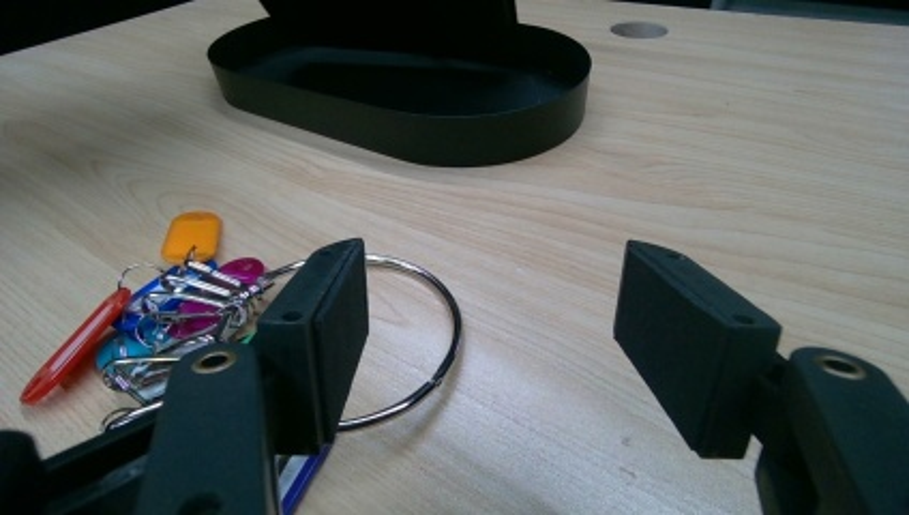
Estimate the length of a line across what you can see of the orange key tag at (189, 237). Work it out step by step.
Actual size ≈ 2.2 cm
Edge pixels: (166, 237), (217, 237)
Size in the image = 217 - 166 = 51 px
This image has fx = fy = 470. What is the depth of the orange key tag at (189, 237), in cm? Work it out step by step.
Distance = focal length · actual size / size in the image = 470 · 2.2 / 51 = 20.3 cm
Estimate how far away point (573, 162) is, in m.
0.256
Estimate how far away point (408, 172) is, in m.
0.256
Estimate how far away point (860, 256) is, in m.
0.189
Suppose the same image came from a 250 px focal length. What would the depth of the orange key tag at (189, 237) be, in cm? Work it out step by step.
Distance = focal length · actual size / size in the image = 250 · 2.2 / 51 = 10.8 cm
